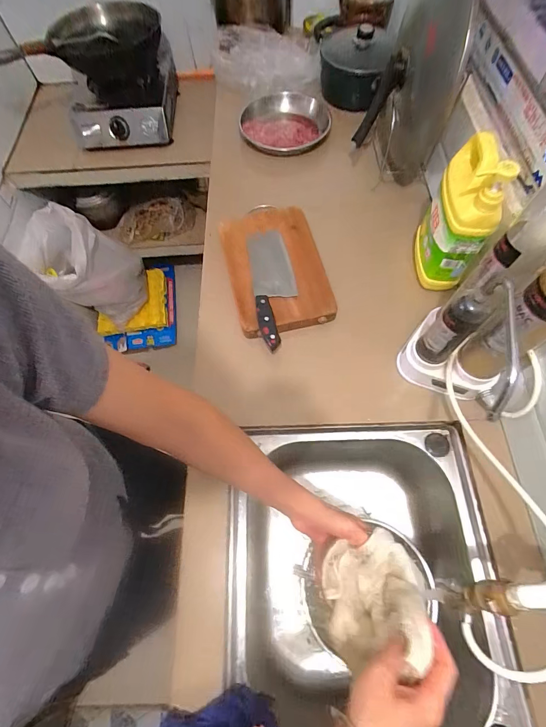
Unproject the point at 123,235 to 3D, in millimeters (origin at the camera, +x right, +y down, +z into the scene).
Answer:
(-592, -508, 1363)

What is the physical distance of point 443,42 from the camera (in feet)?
1.70

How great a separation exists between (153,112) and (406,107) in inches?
29.24

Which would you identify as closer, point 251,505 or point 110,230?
point 251,505

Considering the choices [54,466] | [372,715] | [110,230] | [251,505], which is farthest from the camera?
[110,230]

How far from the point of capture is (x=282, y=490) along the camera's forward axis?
46.3 centimetres

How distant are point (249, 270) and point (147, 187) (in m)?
0.85

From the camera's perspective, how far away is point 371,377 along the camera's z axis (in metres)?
0.64

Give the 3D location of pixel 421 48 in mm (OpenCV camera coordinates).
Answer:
(247, -525, 572)

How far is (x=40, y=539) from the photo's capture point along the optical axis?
0.686ft

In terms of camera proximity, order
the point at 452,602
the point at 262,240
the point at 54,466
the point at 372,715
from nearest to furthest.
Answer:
the point at 54,466, the point at 372,715, the point at 452,602, the point at 262,240

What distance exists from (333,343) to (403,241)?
44.0cm

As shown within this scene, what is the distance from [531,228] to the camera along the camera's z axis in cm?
36.5

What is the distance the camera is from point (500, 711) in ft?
1.40

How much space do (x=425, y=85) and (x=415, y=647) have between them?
0.81 m

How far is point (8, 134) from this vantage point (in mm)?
997

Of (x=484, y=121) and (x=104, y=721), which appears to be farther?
(x=484, y=121)

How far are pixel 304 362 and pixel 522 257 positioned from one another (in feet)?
1.26

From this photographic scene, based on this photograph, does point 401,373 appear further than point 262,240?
No

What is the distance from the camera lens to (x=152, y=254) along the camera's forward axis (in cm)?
144.1

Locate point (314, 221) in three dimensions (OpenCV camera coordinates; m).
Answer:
(0.121, -0.409, 0.988)

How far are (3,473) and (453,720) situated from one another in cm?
61.4

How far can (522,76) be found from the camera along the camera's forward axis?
494mm
